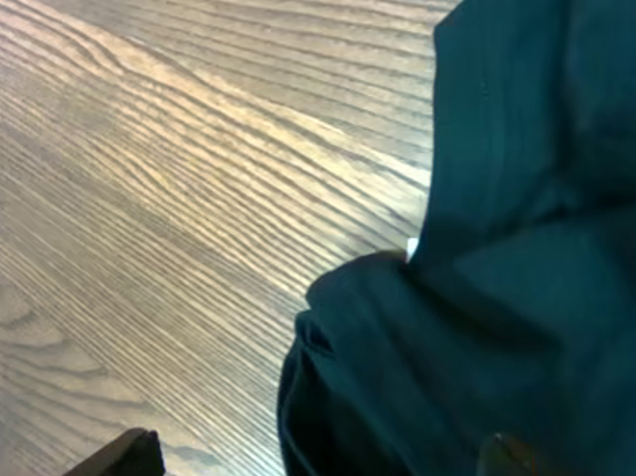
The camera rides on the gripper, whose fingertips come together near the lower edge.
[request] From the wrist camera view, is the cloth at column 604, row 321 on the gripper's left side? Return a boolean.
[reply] False
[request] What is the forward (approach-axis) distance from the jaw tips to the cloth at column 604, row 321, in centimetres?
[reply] 7.1 centimetres
